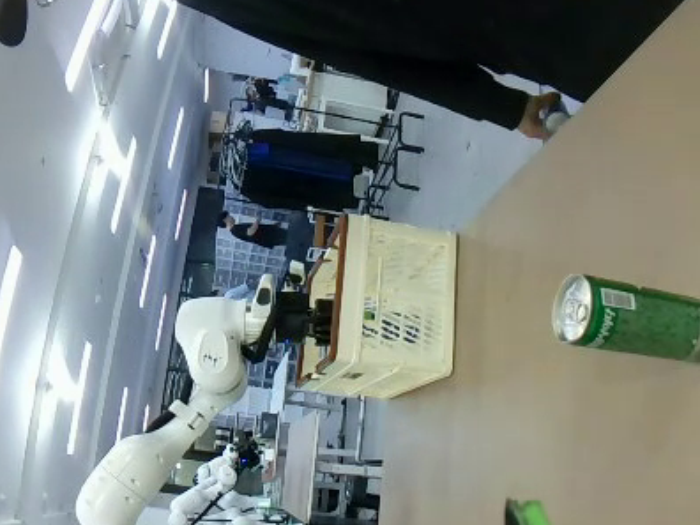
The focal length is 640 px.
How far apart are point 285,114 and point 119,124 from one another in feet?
4.362

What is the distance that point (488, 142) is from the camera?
3.428m

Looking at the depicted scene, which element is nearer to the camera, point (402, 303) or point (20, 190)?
point (402, 303)

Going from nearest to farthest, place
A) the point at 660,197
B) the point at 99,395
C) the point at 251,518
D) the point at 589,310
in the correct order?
the point at 589,310, the point at 660,197, the point at 251,518, the point at 99,395

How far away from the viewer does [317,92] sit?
511.9cm

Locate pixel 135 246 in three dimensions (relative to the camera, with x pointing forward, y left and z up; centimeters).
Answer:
(476.6, 165.8, 13.9)

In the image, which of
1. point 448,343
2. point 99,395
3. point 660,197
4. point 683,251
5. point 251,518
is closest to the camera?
point 683,251

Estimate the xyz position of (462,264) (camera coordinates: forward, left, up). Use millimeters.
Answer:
(1058, -187, -2)

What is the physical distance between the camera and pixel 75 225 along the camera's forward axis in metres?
4.168

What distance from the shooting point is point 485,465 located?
83.7 centimetres

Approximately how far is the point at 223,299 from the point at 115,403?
3967mm

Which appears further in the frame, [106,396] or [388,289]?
[106,396]

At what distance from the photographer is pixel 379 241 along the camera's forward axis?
3.457ft

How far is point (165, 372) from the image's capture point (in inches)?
192.52

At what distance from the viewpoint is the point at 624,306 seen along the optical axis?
434 mm

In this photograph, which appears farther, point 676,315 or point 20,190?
point 20,190

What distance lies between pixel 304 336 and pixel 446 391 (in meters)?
0.273

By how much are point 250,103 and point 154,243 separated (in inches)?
52.66

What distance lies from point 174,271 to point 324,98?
72.82 inches

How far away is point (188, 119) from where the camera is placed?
5.014 metres

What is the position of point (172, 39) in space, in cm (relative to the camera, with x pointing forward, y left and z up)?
(501.1, 146.5, 188.3)

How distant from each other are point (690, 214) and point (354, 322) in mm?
590

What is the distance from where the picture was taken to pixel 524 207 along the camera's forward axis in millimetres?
857
